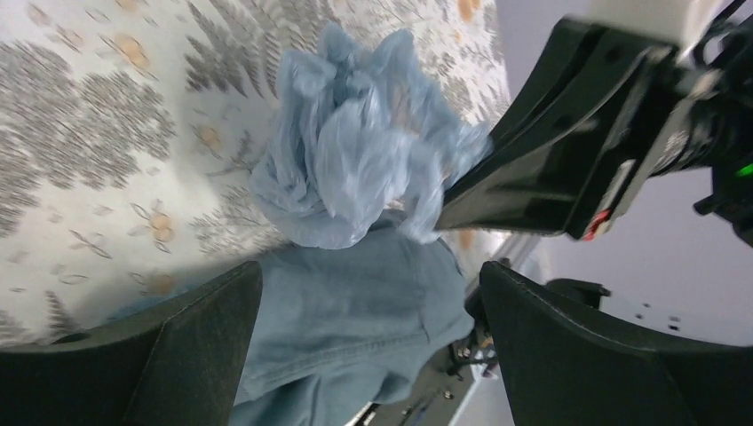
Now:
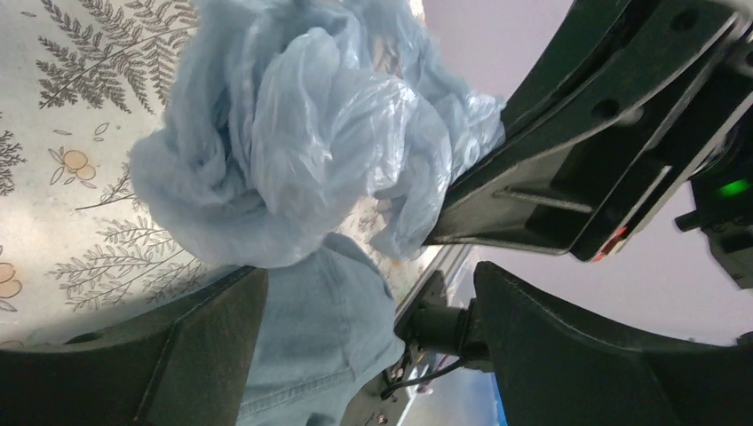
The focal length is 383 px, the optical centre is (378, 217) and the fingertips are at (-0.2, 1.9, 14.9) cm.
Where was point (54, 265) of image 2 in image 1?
[193, 219]
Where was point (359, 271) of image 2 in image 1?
[432, 245]
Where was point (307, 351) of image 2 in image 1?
[388, 310]
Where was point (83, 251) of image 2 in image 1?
[212, 210]
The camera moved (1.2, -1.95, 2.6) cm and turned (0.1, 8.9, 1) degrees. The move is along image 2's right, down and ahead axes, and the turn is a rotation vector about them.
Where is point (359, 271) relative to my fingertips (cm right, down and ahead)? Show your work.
Same point in image 1: (432, 245)
Lens distortion: small
Without the rotation = (432, 245) rotated by (-0.1, -8.9, -1) degrees = (373, 245)
Shift in y = 245 - 271 = -26 px
Pixels from centre = 245 - 217 = 28 px
Depth = (focal length * move down - pixels from centre * move ahead) / shift = (383 * (-1.95) - 28 * 2.6) / (-26) = (-746.85 - 72.8) / (-26) = -819.65 / (-26) = 31.5 cm
Right of the camera = (x - centre x) * depth / focal length = (359 - 378) * 31.5 / 383 = -1.6 cm
Down from the camera = (y - centre y) * depth / focal length = (271 - 217) * 31.5 / 383 = 4.4 cm
Offset = (right, down, depth) - fingertips = (-1.6, 4.4, 31.5) - (-0.2, 1.9, 14.9) = (-1.4, 2.5, 16.6) cm
Would the fingertips close on that exact spot? no
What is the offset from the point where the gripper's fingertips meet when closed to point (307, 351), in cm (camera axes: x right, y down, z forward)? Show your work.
Same point in image 1: (388, 310)
Lens distortion: small
Without the rotation = (388, 310) rotated by (-0.1, -8.9, -1) degrees = (330, 312)
Shift in y = 312 - 351 = -39 px
Pixels from centre = 312 - 217 = 95 px
Depth = (focal length * move down - pixels from centre * move ahead) / shift = (383 * (-1.95) - 95 * 2.6) / (-39) = (-746.85 - 247) / (-39) = -993.85 / (-39) = 25.5 cm
Right of the camera = (x - centre x) * depth / focal length = (307 - 378) * 25.5 / 383 = -4.7 cm
Down from the camera = (y - centre y) * depth / focal length = (351 - 217) * 25.5 / 383 = 8.9 cm
Offset = (right, down, depth) - fingertips = (-4.7, 8.9, 25.5) - (-0.2, 1.9, 14.9) = (-4.5, 7.0, 10.6) cm
Would the fingertips close on that exact spot? no
